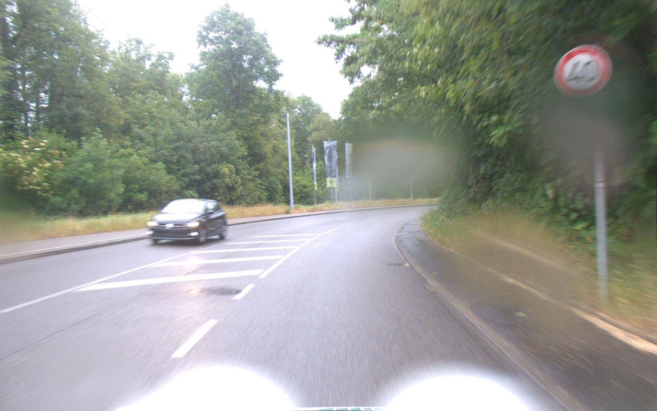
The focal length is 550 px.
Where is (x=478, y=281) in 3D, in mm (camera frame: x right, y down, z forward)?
(2525, 1307, 9620)

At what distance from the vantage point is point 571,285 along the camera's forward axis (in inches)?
292

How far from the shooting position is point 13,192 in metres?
28.2

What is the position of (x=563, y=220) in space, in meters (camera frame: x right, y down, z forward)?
(4.49, 0.35, 10.81)

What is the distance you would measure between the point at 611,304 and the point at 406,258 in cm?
859

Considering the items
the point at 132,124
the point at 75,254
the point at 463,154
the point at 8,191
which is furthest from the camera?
the point at 132,124

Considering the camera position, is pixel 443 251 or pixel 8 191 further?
pixel 8 191

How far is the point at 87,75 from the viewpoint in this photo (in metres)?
39.0

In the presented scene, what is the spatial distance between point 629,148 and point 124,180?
2932 centimetres

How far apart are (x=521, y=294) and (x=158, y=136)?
3810 centimetres

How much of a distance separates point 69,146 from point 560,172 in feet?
90.5

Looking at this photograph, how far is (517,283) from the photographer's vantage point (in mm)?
9166

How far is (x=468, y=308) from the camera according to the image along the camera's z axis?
7567 mm

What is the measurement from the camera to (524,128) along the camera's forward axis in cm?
1099

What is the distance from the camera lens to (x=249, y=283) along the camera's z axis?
10.1 metres

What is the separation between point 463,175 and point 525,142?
10517 mm

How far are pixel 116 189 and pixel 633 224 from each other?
27112 millimetres

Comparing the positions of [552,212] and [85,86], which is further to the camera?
[85,86]

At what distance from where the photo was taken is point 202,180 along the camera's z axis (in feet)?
138

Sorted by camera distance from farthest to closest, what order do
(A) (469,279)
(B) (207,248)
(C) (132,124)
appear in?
(C) (132,124)
(B) (207,248)
(A) (469,279)

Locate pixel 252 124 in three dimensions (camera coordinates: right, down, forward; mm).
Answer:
(-7917, -7218, 53765)

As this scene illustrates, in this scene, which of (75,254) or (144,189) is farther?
(144,189)

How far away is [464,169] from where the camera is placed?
858 inches
